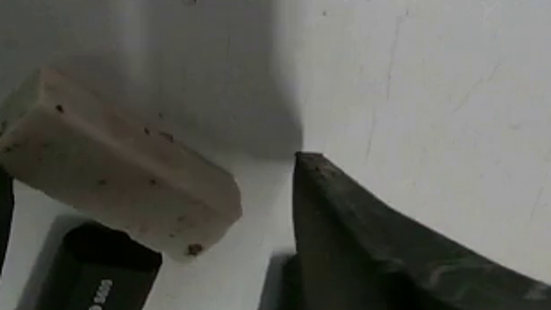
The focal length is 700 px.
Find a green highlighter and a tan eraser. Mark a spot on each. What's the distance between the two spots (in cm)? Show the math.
Green highlighter: at (102, 275), depth ≈ 15.8 cm
Tan eraser: at (125, 173), depth ≈ 13.8 cm
Offset across the image ≈ 2.6 cm
Depth offset = 15.8 − 13.8 = 2.0 cm
Total distance = √(offset across the image² + depth offset²) = √(2.6² + 2.0²) = 3.3 cm
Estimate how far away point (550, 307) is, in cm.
6.7
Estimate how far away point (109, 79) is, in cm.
13.6
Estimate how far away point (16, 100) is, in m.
0.13
